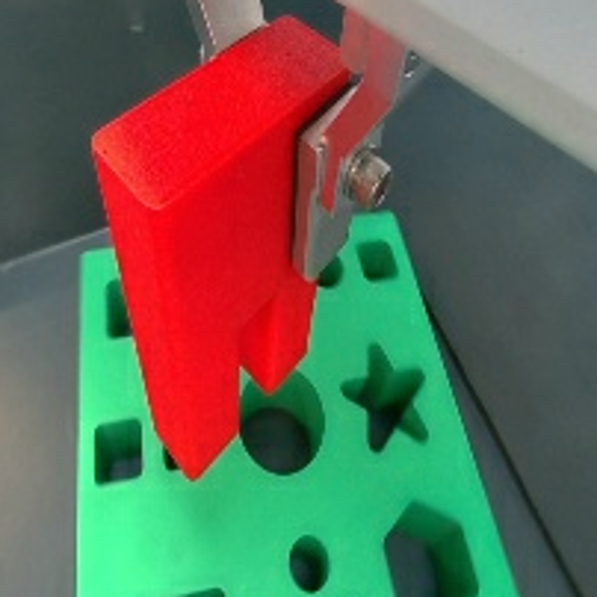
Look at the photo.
For the spot at (13,149) and the spot at (96,477), which is farther from the camera? Tell me briefly.
The spot at (13,149), it's more distant.
When you look at this picture and think about how far things are from the camera, which would you say is nearer, the spot at (418,223) or the spot at (326,427)? Tell me briefly.
Looks like the spot at (326,427).
How far does the camera sit from the spot at (421,332)? Answer in cm. Tell me briefly.
I'd estimate 31.8 cm.
For my depth test, please say which of the spot at (539,285) and the spot at (75,497) is the farther object. Tell me briefly.
That would be the spot at (539,285).
What's the straight distance from the spot at (326,427) over to the spot at (421,332)? Answer in cm. Tell me briefly.
Looks like 8.6 cm.
From the spot at (96,477), how far is the spot at (418,223)? Answer in cm. Tell me briefly.
Just about 28.7 cm.
